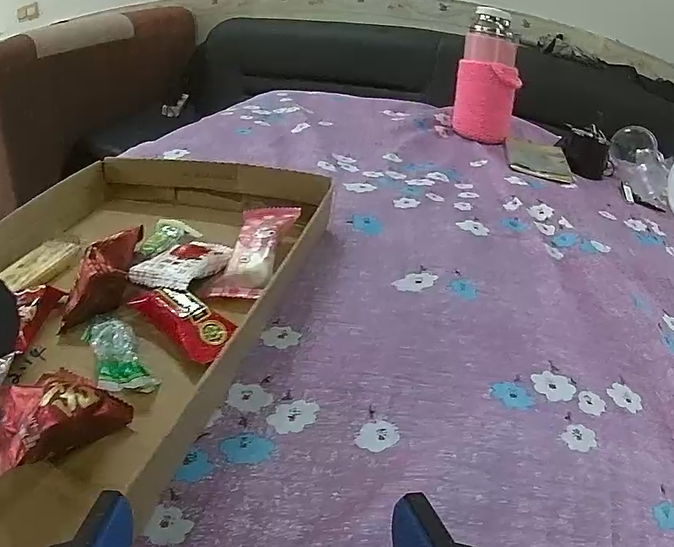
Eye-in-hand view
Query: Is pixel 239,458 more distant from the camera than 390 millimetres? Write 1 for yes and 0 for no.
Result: 0
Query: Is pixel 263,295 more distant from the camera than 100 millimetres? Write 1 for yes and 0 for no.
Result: 1
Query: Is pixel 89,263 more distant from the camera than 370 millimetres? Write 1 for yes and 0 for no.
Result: 0
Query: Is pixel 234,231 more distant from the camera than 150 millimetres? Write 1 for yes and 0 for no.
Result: 1
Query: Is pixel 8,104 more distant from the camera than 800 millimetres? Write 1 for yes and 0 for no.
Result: 1
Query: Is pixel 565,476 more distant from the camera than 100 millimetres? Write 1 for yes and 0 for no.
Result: 1
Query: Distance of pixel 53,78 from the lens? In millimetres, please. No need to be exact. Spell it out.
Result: One thousand one hundred thirty-three millimetres
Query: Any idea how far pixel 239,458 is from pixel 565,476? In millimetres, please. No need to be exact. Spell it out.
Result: One hundred forty-eight millimetres
